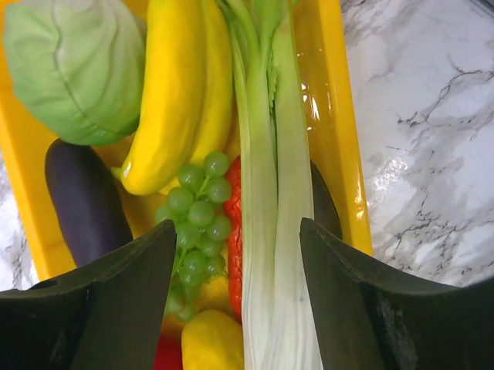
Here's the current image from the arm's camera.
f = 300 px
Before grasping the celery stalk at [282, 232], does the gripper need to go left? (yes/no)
no

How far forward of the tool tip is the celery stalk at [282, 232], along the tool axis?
roughly 1.6 centimetres

